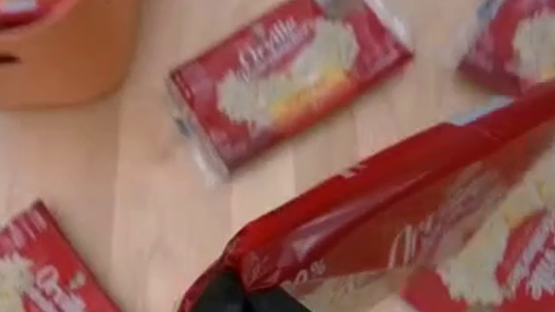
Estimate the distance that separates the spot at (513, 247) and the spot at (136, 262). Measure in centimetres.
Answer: About 25.1 centimetres apart.
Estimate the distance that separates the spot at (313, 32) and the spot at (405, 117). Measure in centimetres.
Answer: About 9.6 centimetres apart.
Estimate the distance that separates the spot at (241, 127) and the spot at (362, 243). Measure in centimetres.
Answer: About 27.3 centimetres apart.
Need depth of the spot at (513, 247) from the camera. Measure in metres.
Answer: About 0.333 metres.
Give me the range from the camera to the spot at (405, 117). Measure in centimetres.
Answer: About 39.2 centimetres.
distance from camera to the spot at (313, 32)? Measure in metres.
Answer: Approximately 0.415 metres.
